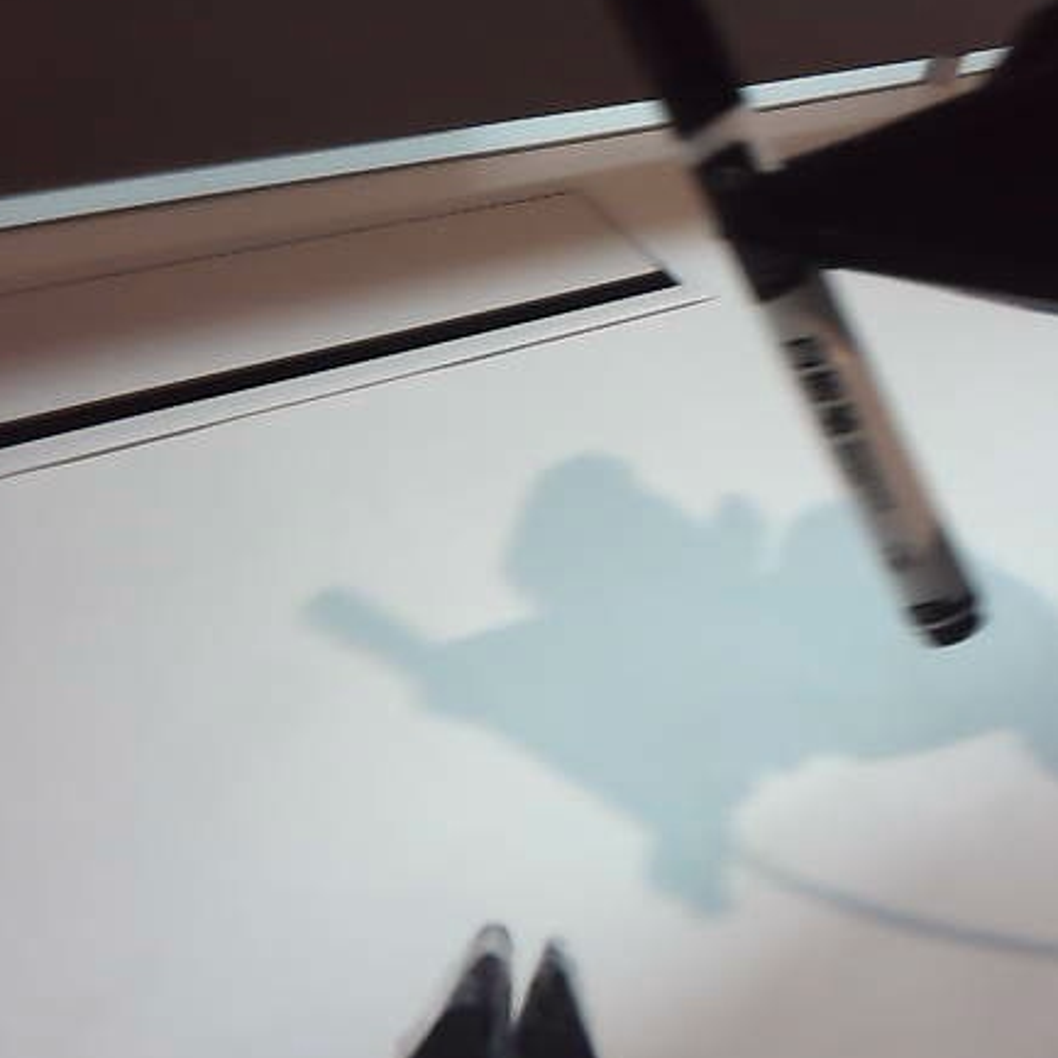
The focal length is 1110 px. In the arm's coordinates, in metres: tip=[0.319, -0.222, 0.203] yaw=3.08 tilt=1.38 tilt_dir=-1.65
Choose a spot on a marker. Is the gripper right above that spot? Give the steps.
Marker: pixel (665, 20)
Spot straight below the gripper: below the picture
Offset right in the picture: about 0.010 m
Offset up in the picture: about 0.156 m
Picture right, in the arm's axes = (cos(yaw), sin(yaw)) = (cos(3.08), sin(3.08)) = (-0.998, 0.062)
Picture up, in the arm's axes = (-sin(yaw), cos(yaw)) = (-0.062, -0.998)
Move = offset right * picture right + offset up * picture up = 0.010 * (-0.998, 0.062) + 0.156 * (-0.062, -0.998) = (-0.020, -0.155) m
Goal = tip + move = (0.319, -0.222) + (-0.020, -0.155) = (0.299, -0.377) m
Distance to move = sqrt((-0.020)^2 + (-0.155)^2) = 0.156 m
Lined up (within 0.02 m)? 0.156 >= 0.02, so no
